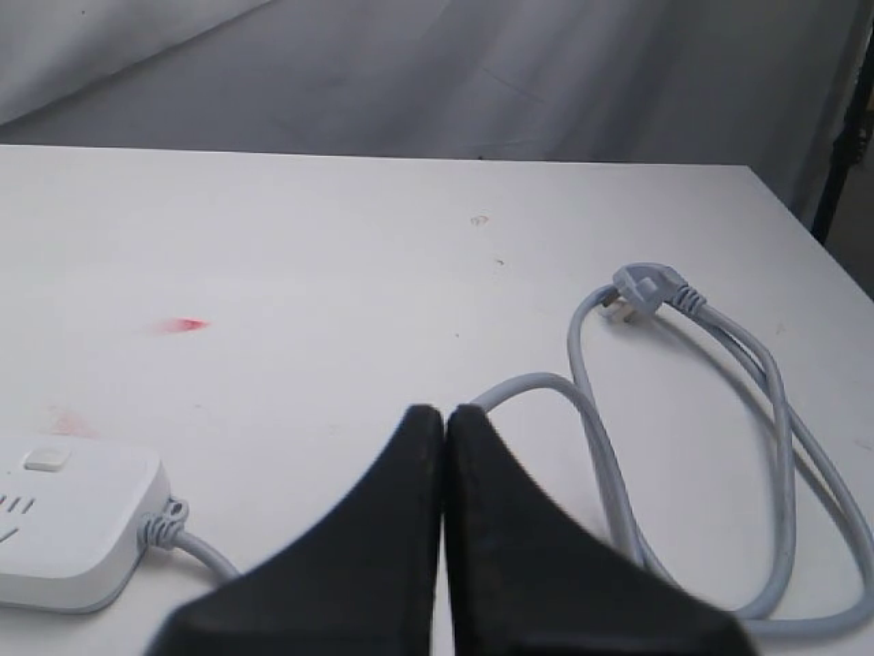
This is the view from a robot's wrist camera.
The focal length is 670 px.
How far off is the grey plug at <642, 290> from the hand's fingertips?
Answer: 34.0 centimeters.
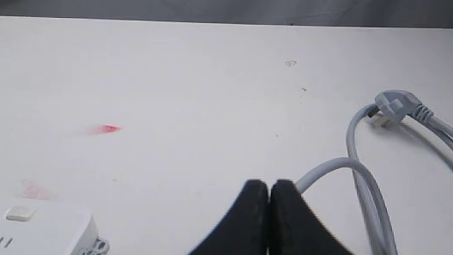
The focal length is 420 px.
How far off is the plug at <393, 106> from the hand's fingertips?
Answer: 34.0 centimeters.
